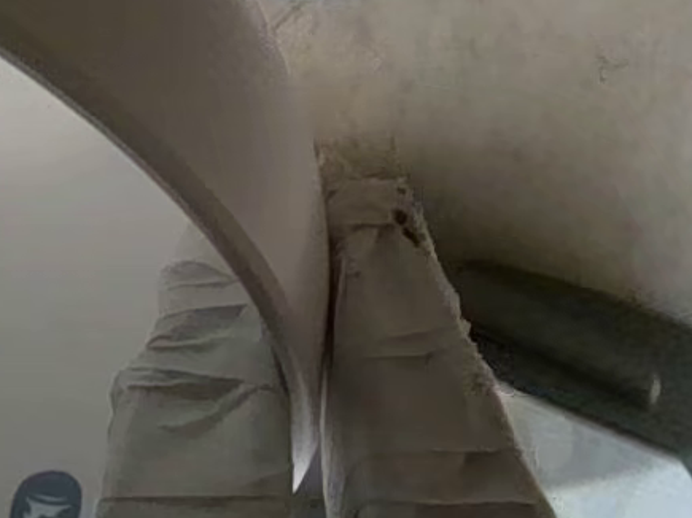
### How far back from the lens is the surface at [600, 448]? A rough figure will do.
That's 51 centimeters.

### Assess if the surface at [622, 45] is at a larger distance from the camera than the surface at [618, 463].
Yes.

### I want to know how far the surface at [533, 139] is from the camera. A rough figure will do.
Roughly 69 centimeters.

### Estimate how far from the lens the surface at [602, 100] is. A rough figure will do.
67 centimeters, roughly.

### Less than 43 centimeters between the lens and the surface at [670, 180]?
No.

